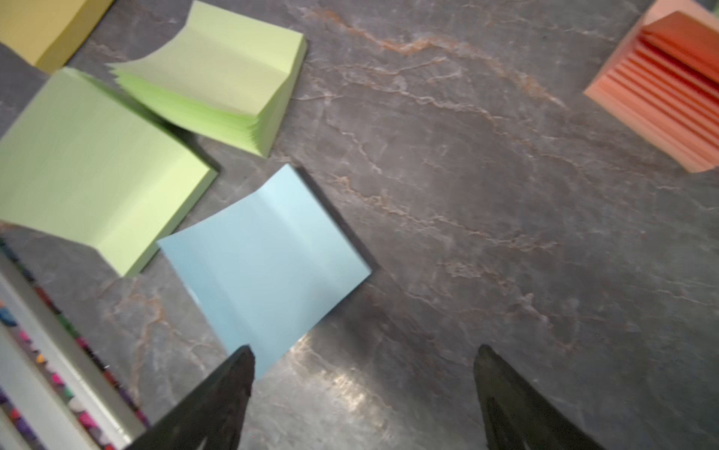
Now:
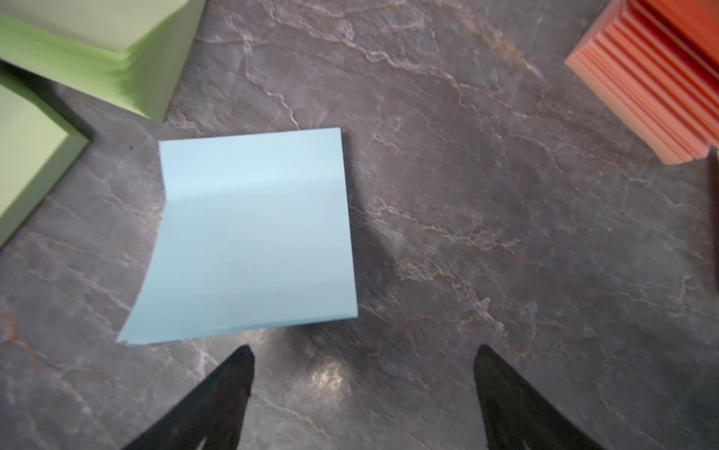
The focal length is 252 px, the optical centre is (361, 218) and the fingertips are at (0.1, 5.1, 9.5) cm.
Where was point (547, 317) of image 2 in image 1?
[589, 311]
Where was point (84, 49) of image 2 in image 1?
[232, 113]
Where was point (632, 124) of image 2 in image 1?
[653, 140]
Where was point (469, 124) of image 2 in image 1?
[503, 147]
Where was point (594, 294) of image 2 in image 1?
[634, 292]
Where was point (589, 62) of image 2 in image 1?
[605, 92]
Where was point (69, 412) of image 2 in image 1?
[195, 378]
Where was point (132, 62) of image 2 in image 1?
[260, 118]
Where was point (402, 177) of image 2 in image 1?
[449, 192]
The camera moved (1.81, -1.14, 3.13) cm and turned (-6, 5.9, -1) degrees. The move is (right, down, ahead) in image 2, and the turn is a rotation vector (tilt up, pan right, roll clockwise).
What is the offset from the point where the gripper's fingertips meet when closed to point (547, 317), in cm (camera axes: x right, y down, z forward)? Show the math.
Same point in image 1: (589, 311)
Lens distortion: small
Without the rotation = (589, 311) rotated by (6, -5.9, 1) degrees = (539, 279)
Parallax in y = 279 - 317 = -38 px
Pixels from centre = 279 - 218 = 61 px
Depth = (focal length · move down - pixels from centre · move ahead) / parallax = (252 · (-1.14) - 61 · 3.13) / (-38) = (-287.28 - 190.93) / (-38) = -478.21 / (-38) = 12.6 cm
Right of the camera ≈ 9.3 cm
Down from the camera ≈ 4.6 cm
From the fingertips = (right, down, depth) - fingertips = (9.3, 4.6, 12.6) - (0.1, 5.1, 9.5) = (9.2, -0.5, 3.1) cm
Is that point where the fingertips would close? no
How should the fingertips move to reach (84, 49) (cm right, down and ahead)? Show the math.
Same point in image 1: (232, 113)
Lens distortion: small
Without the rotation = (232, 113) rotated by (6, -5.9, 1) degrees = (191, 70)
Parallax in x = 191 - 84 = 107 px
Pixels from centre = 191 - 361 = -170 px
Depth = (focal length · move right - pixels from centre · move ahead) / parallax = (252 · 1.81 - (-170) · 3.13) / 107 = (456.12 - (-532.1)) / 107 = 988.22 / 107 = 9.2 cm
Right of the camera ≈ -10.2 cm
Down from the camera ≈ -5.8 cm
From the fingertips = (right, down, depth) - fingertips = (-10.2, -5.8, 9.2) - (0.1, 5.1, 9.5) = (-10.3, -10.9, -0.3) cm
Is that point where the fingertips would close? no
